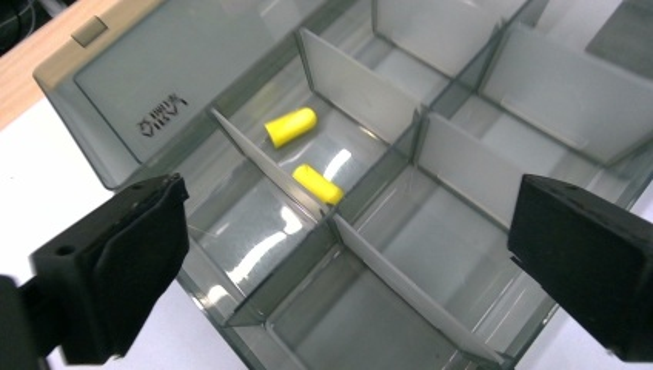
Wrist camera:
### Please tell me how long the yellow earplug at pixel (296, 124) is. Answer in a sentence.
It's 2.4 cm long.

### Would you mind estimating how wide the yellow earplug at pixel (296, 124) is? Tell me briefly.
1.1 cm wide.

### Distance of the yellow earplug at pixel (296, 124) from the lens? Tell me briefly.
About 15.6 cm from the camera.

